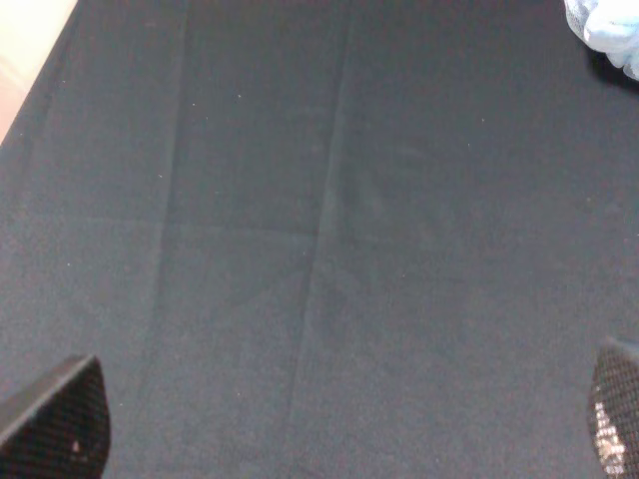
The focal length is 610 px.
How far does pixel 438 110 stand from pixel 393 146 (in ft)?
0.165

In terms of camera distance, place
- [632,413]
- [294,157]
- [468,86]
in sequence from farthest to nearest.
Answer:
[468,86] > [294,157] > [632,413]

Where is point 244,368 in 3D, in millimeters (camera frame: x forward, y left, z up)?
(352, 43, -77)

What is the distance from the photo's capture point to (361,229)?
1.318ft

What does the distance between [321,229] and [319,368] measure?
95 mm

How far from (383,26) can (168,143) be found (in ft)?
0.672

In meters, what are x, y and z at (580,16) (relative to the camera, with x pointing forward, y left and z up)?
(0.470, -0.201, 0.168)

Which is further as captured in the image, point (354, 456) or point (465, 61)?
point (465, 61)

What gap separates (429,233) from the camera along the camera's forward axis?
0.402 meters

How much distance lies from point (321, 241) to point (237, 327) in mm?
79

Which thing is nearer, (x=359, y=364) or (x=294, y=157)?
(x=359, y=364)

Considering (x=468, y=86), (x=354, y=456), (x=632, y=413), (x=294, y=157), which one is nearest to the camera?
(x=632, y=413)

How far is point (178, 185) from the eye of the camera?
41.5 centimetres

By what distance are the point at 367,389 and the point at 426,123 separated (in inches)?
8.12

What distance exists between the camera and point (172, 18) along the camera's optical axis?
1.634 ft

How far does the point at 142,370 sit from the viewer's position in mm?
349

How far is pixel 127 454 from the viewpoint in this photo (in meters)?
0.326

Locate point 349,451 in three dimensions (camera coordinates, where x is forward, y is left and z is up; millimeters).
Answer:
(331, -17, -117)

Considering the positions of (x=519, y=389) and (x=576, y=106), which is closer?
(x=519, y=389)

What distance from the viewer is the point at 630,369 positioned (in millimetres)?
102

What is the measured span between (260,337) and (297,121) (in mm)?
169

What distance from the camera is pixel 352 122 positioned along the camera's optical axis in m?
0.448

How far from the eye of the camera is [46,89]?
45.4 centimetres
